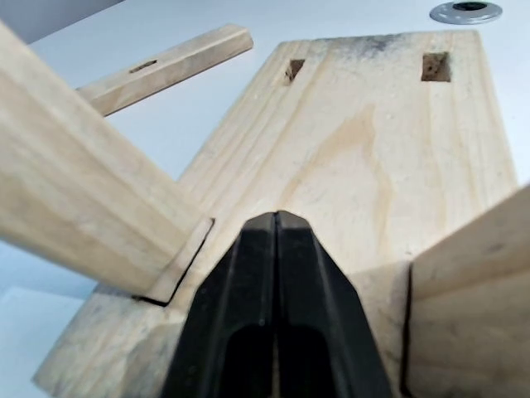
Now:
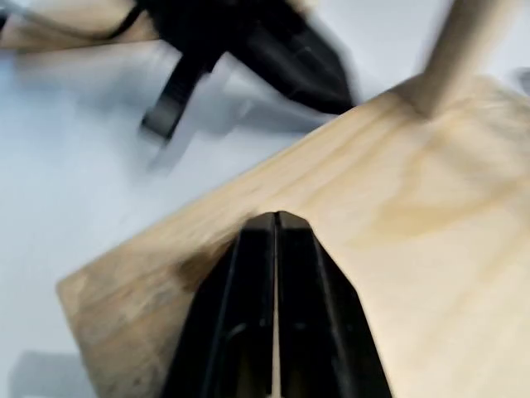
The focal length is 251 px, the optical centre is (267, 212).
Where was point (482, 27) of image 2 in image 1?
out of view
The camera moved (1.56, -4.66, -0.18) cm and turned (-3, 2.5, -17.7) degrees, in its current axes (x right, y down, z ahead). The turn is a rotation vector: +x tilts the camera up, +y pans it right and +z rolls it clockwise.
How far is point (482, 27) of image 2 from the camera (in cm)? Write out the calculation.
Match in image 1: out of view, so can't triangulate
Estimated depth ~ 10.4 cm
